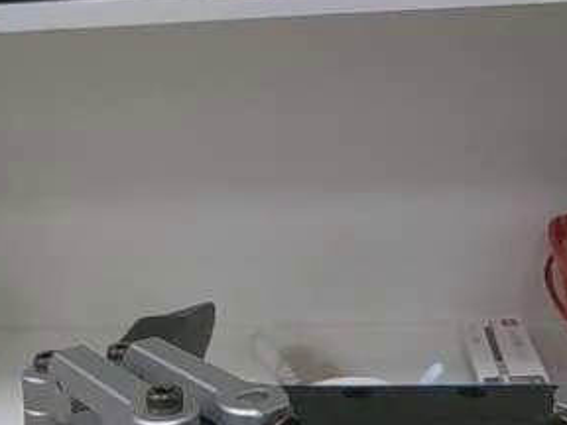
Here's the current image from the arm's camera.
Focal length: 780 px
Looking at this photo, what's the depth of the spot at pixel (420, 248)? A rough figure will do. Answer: 29 in
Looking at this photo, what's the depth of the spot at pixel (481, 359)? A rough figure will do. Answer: 25 in
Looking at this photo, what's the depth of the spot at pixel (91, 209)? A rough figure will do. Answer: 31 in
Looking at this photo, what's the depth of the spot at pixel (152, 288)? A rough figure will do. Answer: 31 in
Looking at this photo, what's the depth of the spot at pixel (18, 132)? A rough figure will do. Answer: 30 in
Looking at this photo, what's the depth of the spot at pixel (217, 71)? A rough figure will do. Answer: 28 in
